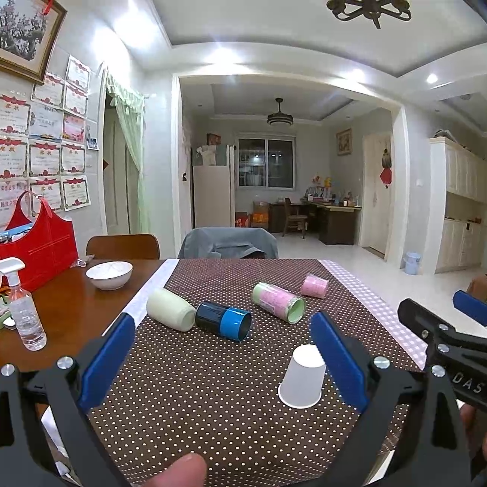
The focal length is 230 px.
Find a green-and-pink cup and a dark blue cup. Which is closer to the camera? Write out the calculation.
Green-and-pink cup: pixel (278, 302), depth ≈ 51.6 cm
Dark blue cup: pixel (223, 320), depth ≈ 44.9 cm
Depths: 44.9 < 51.6
Closer: dark blue cup
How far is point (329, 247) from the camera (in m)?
3.673
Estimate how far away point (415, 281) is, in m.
2.134
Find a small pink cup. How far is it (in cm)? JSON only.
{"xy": [314, 286], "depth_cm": 60.7}
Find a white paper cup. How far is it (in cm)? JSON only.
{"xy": [303, 377], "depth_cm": 27.0}
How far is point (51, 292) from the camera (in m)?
0.638
